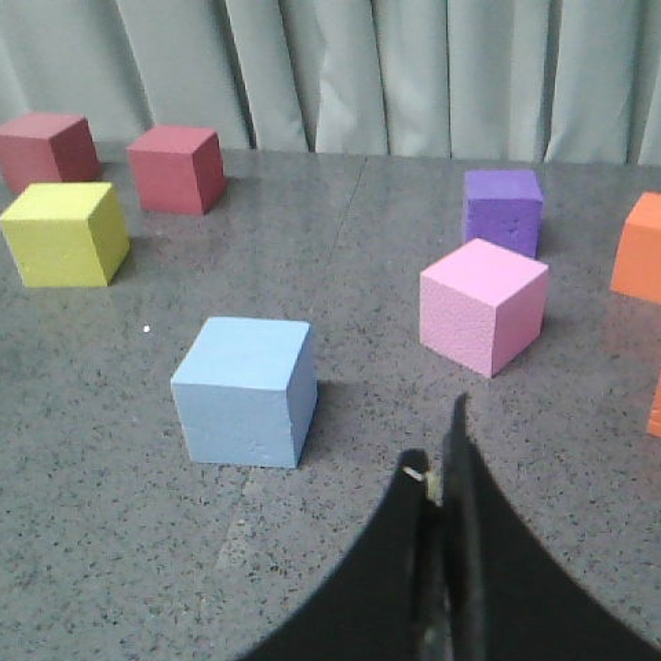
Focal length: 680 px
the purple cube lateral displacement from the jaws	0.053 m right
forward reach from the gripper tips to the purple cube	0.429 m
